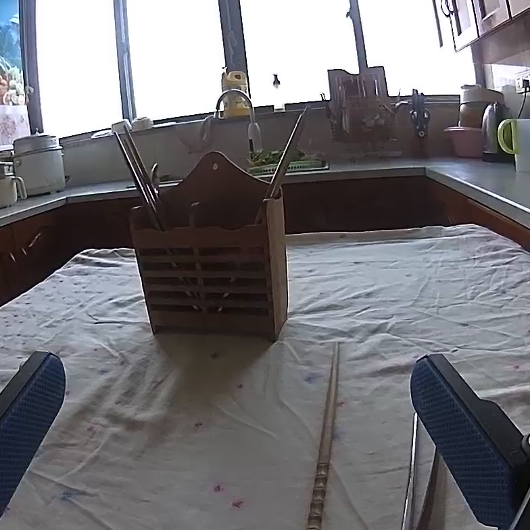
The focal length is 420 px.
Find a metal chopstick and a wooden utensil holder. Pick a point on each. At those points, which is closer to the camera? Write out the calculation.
Metal chopstick: pixel (408, 510), depth ≈ 17.4 cm
Wooden utensil holder: pixel (213, 266), depth ≈ 40.5 cm
Comparison: 17.4 < 40.5
Closer to the camera: metal chopstick
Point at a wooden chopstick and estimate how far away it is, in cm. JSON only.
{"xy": [322, 452], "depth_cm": 23.6}
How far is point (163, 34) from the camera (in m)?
2.171
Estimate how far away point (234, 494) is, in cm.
21.1
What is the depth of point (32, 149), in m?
1.864
